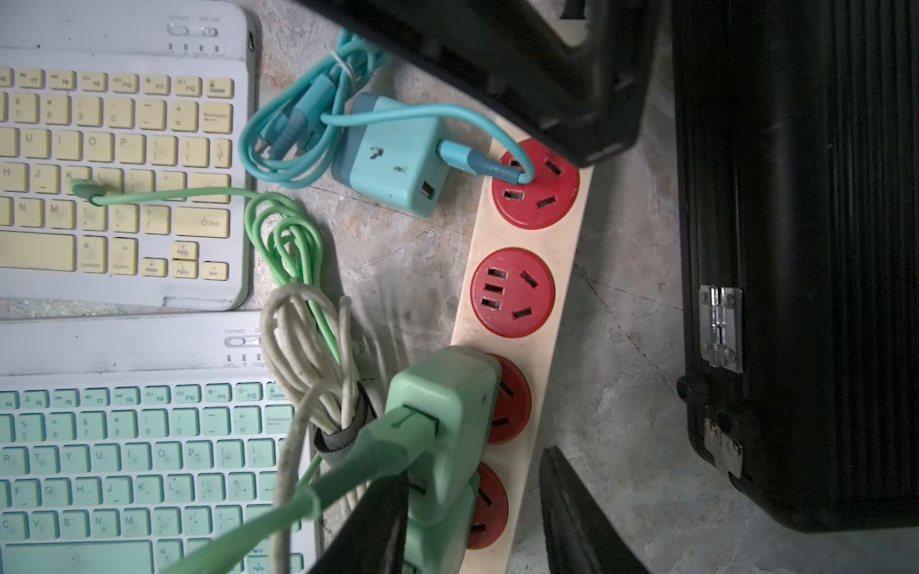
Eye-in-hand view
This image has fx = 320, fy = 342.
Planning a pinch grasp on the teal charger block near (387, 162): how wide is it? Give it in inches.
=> Around 1.9 in.
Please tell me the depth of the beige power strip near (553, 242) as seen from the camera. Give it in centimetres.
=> Around 14.2 cm.
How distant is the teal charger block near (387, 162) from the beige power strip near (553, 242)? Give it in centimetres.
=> Around 8.0 cm.
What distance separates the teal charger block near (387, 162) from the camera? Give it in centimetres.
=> Around 14.2 cm.
